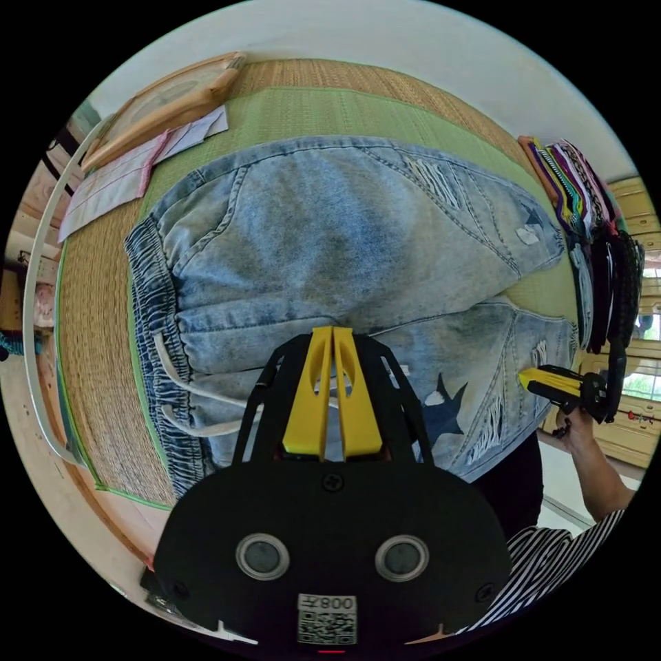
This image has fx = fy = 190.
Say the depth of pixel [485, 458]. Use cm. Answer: Approximately 21.0 cm
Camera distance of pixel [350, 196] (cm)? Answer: Approximately 16.4 cm
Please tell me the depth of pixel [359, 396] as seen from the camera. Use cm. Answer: Approximately 8.0 cm
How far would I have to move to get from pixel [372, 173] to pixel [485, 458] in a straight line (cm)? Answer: Approximately 41.9 cm
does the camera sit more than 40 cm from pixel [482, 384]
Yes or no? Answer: No
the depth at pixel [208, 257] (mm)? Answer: Approximately 139 mm
